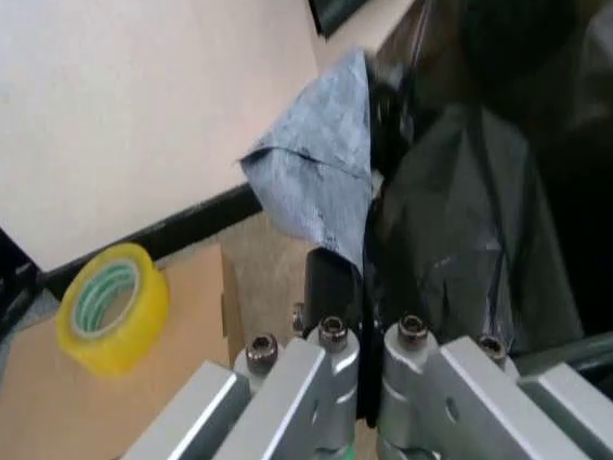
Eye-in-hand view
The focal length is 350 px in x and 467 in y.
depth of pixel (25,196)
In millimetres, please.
About 482 millimetres.

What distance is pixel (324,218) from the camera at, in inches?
Estimated at 4.5 inches.

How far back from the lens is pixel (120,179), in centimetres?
About 50.3 centimetres.

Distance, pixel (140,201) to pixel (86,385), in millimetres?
Roughly 202 millimetres.

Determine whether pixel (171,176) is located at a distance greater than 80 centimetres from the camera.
no

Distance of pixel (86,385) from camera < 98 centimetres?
yes

